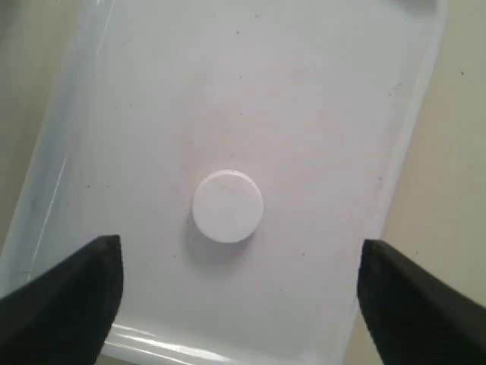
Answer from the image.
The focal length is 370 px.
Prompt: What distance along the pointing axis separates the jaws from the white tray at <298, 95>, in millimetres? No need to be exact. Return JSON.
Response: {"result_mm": 116}

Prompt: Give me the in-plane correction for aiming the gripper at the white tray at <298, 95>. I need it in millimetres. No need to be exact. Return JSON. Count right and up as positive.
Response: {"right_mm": 31, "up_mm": 34}

